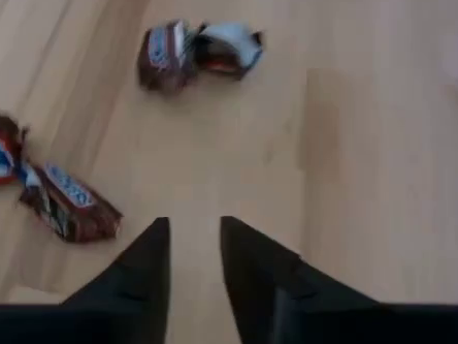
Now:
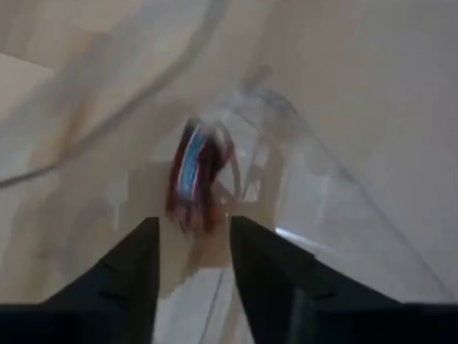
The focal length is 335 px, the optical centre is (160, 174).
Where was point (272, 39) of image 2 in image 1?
[317, 239]
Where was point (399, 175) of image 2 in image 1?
out of view
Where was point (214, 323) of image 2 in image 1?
out of view
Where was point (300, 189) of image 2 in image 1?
out of view
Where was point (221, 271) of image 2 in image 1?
out of view
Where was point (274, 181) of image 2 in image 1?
out of view
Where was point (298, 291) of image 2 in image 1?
on the gripper
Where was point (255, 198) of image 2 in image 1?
out of view
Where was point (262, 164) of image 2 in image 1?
out of view
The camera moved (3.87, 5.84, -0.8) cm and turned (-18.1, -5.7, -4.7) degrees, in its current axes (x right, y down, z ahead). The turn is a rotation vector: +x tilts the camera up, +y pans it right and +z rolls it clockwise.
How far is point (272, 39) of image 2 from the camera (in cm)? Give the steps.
Match in image 1: (317, 239)
Lens distortion: small
Without the rotation = (317, 239) rotated by (18.1, 5.7, 4.7) degrees = (355, 147)
Shift in y = 147 - 39 = 108 px
Pixels from centre = 147 - 174 = -27 px
Depth = (focal length * move down - pixels from centre * move ahead) / shift = (335 * 5.84 - (-27) * (-0.8)) / 108 = (1956.4 - 21.6) / 108 = 1934.8 / 108 = 17.9 cm
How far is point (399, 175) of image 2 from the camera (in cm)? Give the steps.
Match in image 1: out of view, so can't triangulate
Depth by eye: about 17.3 cm
